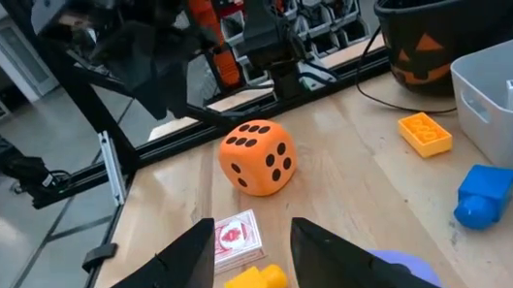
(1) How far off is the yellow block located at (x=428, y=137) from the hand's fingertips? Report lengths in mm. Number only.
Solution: 358
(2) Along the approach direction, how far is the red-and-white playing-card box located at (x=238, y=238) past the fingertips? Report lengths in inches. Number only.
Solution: 9.1
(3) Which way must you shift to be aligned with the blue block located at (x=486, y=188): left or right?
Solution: right
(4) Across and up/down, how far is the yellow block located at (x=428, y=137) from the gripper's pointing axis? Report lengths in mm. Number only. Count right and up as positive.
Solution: (236, -30)
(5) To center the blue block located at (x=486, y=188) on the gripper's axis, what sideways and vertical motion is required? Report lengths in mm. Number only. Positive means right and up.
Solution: (226, -52)
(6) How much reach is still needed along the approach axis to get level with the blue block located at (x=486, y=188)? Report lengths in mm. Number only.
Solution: 160
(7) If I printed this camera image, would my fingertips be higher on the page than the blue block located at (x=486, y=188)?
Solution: no
